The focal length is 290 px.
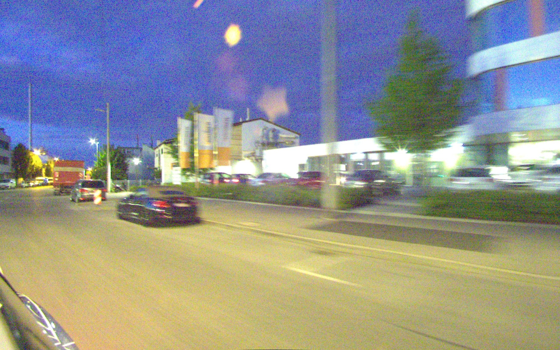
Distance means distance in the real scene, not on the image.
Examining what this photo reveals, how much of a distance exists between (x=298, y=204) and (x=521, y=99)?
14.7m

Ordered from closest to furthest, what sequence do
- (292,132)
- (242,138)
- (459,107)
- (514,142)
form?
(459,107) → (514,142) → (242,138) → (292,132)

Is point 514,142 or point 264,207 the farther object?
point 514,142

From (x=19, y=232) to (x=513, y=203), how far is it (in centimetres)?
1504

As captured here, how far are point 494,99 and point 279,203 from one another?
13.3 metres

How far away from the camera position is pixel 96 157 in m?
60.6

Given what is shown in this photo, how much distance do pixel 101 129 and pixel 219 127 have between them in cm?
761

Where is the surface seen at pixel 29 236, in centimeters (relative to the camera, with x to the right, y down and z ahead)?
(-684, 168, 808)

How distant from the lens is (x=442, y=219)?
367 inches

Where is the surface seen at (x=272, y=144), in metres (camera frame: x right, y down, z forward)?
(-0.59, -5.29, 53.32)

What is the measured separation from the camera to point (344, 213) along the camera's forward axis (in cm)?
1146

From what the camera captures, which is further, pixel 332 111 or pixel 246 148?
pixel 246 148

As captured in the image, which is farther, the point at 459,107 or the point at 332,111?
the point at 459,107

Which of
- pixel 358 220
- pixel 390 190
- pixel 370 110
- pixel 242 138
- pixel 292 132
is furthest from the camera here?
pixel 292 132

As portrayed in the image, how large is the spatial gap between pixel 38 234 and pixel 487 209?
43.4 feet

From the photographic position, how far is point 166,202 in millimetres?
9641

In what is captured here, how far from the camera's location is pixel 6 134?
69.9m

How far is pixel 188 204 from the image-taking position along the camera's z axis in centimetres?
1017

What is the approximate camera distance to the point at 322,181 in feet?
63.9

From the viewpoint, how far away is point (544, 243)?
20.4 feet

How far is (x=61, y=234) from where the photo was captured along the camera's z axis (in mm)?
8511

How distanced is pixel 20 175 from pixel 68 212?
79.7 metres

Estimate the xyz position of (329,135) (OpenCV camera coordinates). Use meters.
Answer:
(1.85, -1.30, 9.96)
